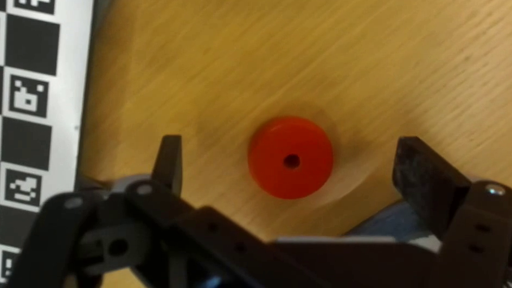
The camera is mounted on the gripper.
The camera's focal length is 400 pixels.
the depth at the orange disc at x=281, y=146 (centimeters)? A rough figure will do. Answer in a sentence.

The distance between the lens and the orange disc at x=281, y=146 is 17 centimeters.

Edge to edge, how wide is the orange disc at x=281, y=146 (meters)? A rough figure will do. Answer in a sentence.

To grasp the orange disc at x=281, y=146, the gripper must open about 0.04 meters.

